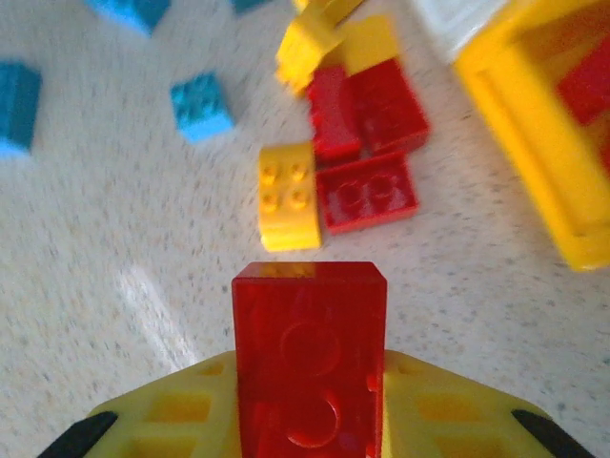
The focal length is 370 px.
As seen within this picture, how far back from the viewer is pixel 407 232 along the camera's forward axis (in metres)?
0.206

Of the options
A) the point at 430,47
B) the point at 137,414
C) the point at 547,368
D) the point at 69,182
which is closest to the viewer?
the point at 137,414

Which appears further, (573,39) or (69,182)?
(69,182)

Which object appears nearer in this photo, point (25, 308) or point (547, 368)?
point (547, 368)

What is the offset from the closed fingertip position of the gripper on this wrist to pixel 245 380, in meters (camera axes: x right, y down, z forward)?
(-0.014, -0.005, -0.018)

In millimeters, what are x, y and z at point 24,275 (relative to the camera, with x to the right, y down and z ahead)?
(-188, 28, 246)

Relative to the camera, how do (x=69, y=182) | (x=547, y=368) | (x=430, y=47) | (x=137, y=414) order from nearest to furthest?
(x=137, y=414) < (x=547, y=368) < (x=430, y=47) < (x=69, y=182)

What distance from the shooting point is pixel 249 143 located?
0.770ft

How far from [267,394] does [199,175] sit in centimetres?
18.5

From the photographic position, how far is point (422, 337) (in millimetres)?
194

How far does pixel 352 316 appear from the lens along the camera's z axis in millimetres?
72

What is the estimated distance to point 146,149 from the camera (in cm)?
24.8

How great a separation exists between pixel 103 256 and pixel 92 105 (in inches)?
4.38

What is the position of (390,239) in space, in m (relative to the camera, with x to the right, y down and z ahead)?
(0.046, 0.003, 0.207)

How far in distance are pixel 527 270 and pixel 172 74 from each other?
0.252m

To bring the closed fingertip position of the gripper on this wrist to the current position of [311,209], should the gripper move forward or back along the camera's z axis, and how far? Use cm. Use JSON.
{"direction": "forward", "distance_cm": 10.5}

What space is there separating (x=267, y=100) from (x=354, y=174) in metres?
0.085

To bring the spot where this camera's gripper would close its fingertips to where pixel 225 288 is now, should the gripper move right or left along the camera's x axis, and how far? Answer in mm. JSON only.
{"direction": "left", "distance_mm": 49}

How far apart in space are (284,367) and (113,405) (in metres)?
0.031

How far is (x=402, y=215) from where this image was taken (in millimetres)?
190

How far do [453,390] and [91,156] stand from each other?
26.8cm

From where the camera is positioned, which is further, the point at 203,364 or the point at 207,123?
the point at 207,123

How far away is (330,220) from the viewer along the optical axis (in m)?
0.193

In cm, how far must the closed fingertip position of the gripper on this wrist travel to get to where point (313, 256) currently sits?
12.2

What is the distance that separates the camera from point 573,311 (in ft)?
0.602

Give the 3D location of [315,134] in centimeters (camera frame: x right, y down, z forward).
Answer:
(0.5, -5.3, 20.1)

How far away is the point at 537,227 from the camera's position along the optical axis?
194 mm
